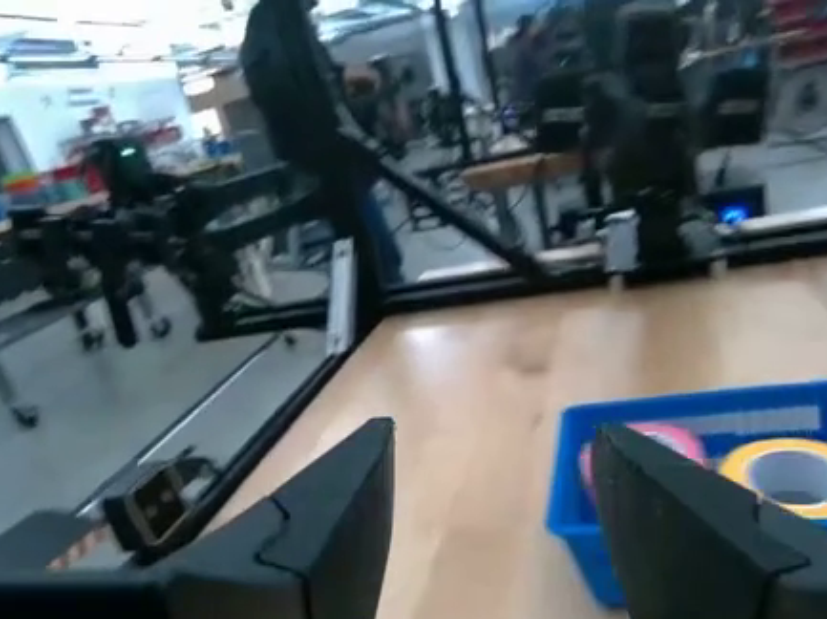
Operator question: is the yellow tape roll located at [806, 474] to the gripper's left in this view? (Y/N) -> N.
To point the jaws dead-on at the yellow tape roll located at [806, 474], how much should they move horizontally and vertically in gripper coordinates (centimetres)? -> Right 15.9cm, down 10.1cm.
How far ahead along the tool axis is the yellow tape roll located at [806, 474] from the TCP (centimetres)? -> 15.0cm.
